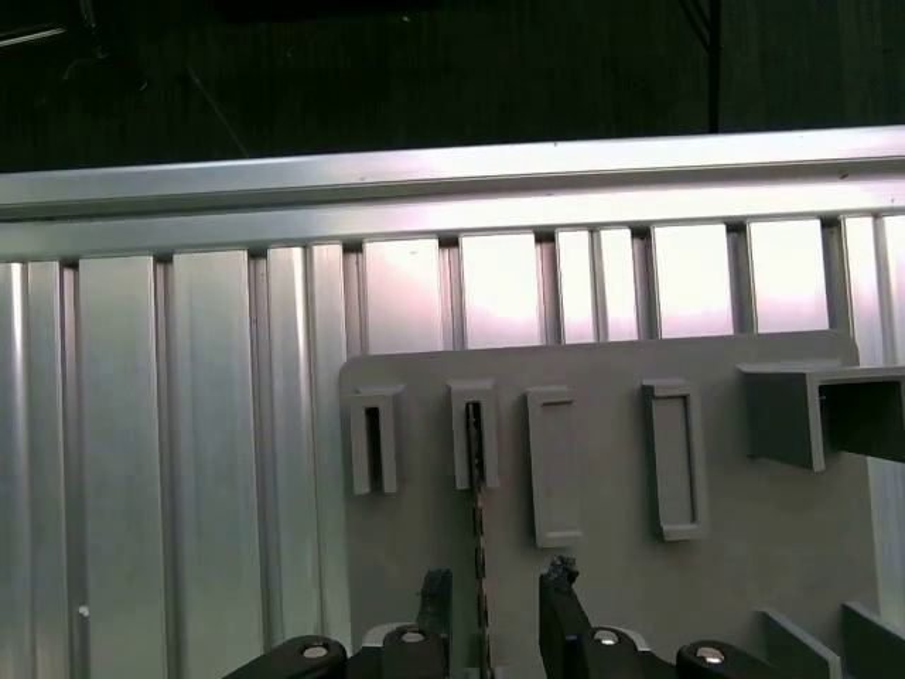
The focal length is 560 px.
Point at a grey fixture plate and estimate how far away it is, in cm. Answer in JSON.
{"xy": [784, 545], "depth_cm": 22.0}
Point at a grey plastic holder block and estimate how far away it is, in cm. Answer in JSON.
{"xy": [676, 473], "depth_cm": 21.2}
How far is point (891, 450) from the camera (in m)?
0.193
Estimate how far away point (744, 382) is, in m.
0.222
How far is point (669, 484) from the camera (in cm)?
21.2
